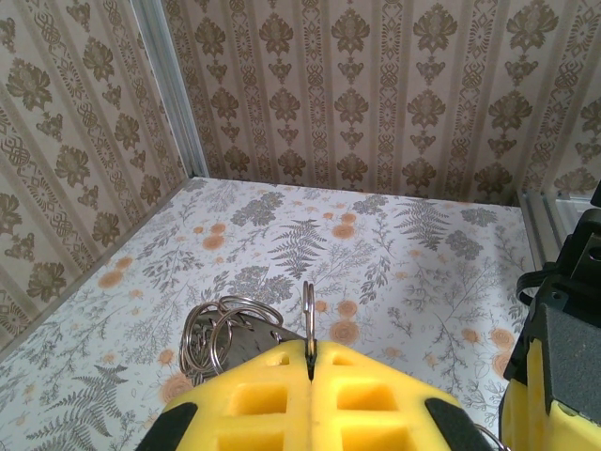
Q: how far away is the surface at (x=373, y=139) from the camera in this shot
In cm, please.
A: 74 centimeters
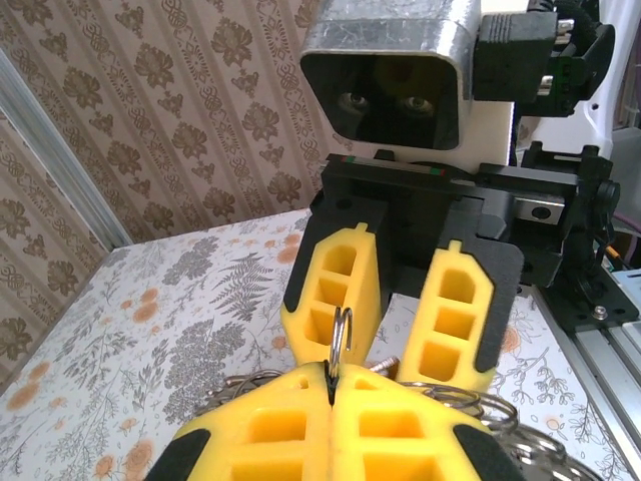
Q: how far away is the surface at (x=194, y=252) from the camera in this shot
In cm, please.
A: 71 centimeters
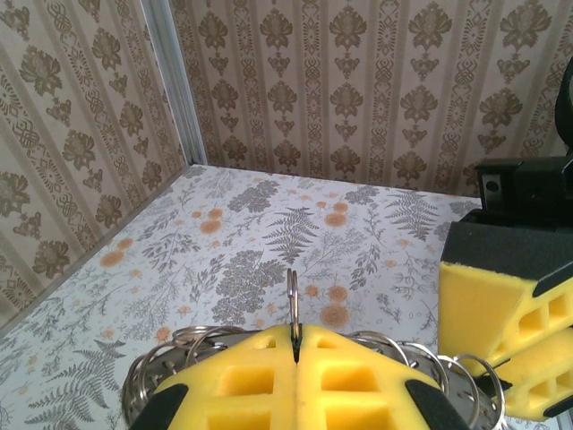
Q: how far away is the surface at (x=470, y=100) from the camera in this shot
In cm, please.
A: 63 centimeters
